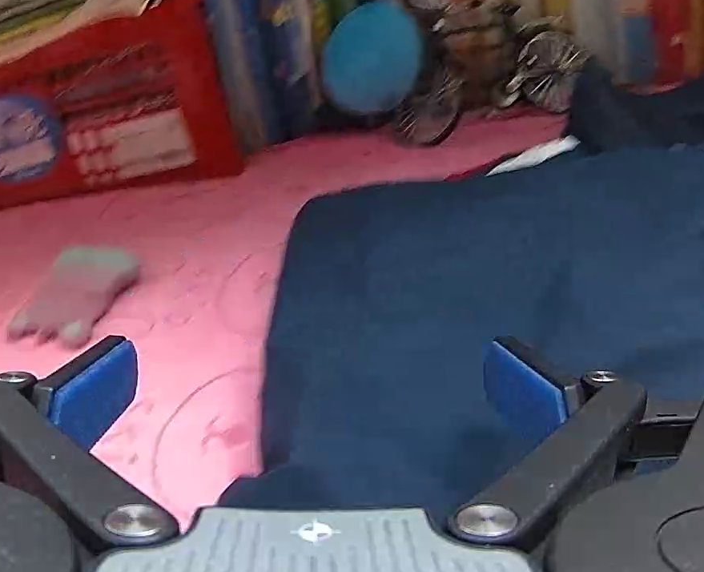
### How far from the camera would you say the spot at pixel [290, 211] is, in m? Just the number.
0.358

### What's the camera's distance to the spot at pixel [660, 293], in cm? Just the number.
18.0

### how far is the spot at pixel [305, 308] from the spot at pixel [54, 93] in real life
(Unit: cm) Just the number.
30.4

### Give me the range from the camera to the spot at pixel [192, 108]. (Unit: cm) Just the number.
39.7

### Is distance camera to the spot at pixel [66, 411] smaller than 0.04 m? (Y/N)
N

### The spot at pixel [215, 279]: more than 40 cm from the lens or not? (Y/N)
N

